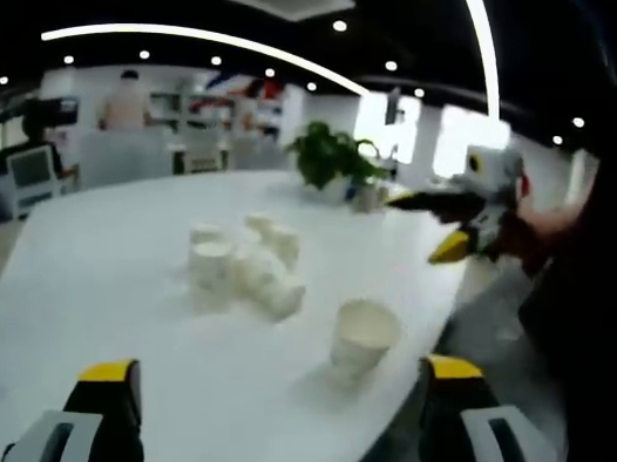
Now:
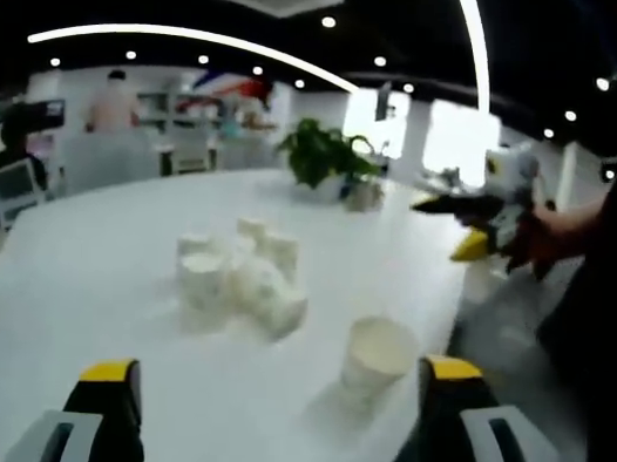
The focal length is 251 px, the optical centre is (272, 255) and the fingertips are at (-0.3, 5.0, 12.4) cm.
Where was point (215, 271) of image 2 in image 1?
[224, 257]
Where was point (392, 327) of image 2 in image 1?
[376, 307]
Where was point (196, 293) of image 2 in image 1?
[205, 278]
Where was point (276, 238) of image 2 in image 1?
[280, 232]
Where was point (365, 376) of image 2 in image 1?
[351, 352]
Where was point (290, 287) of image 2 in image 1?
[290, 274]
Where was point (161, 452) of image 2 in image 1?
[160, 438]
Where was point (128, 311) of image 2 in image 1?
[141, 295]
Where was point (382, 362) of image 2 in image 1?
[367, 338]
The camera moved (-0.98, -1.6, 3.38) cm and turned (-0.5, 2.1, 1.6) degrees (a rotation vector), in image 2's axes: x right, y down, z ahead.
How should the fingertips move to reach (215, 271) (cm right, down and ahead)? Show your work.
Match in image 1: (224, 257)
Lens distortion: small
Corrected for the turn = (224, 257) rotated by (0.5, -2.1, -1.6) degrees = (214, 256)
Shift in y = 256 − 271 = -15 px
Pixels from centre = 256 − 255 = 1 px
Depth = (focal length × move down − pixels from centre × move ahead) ÷ shift = (251 × (-1.6) − 1 × 3.38) ÷ (-15) = (-401.6 − 3.38) ÷ (-15) = -404.98 ÷ (-15) = 27.0 cm
Right of the camera = (x − centre x) × depth ÷ focal length = (215 − 272) × 27.0 ÷ 251 = -6.1 cm
Down from the camera = (y − centre y) × depth ÷ focal length = (271 − 255) × 27.0 ÷ 251 = 1.7 cm
From the fingertips = (right, down, depth) − fingertips = (-6.1, 1.7, 27.0) − (-0.3, 5.0, 12.4) = (-5.8, -3.3, 14.6) cm
Between the fingers? no
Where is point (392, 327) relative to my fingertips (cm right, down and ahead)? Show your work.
Match in image 1: (376, 307)
Lens distortion: too large to triangulate
Depth ≈ 21.1 cm
Right of the camera ≈ 11.4 cm
Down from the camera ≈ 6.9 cm
From the fingertips = (right, down, depth) − fingertips = (11.4, 6.9, 21.1) − (-0.3, 5.0, 12.4) = (11.7, 1.9, 8.7) cm
Between the fingers? no
